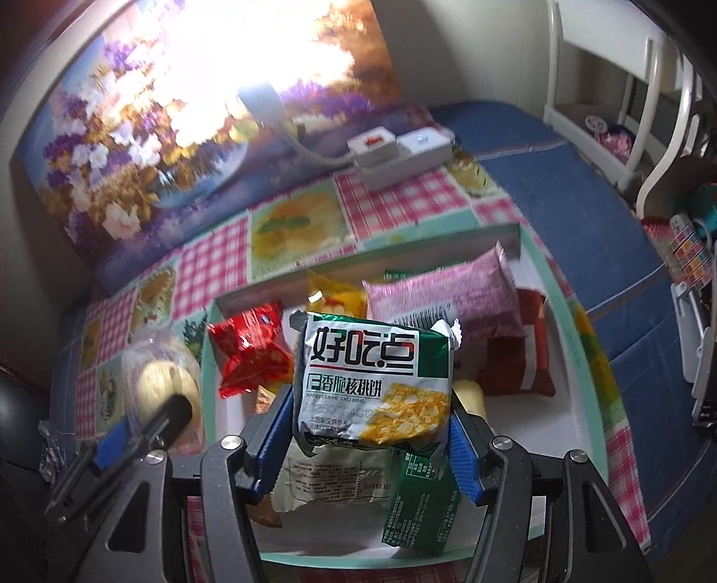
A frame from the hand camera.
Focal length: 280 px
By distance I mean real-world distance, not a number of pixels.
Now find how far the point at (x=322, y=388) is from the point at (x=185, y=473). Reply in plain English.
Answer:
About 5.9 centimeters, straight-line.
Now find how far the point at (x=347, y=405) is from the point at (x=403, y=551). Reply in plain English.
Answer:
About 14.5 centimeters, straight-line.
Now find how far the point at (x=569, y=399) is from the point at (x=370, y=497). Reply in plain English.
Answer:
About 15.9 centimeters, straight-line.
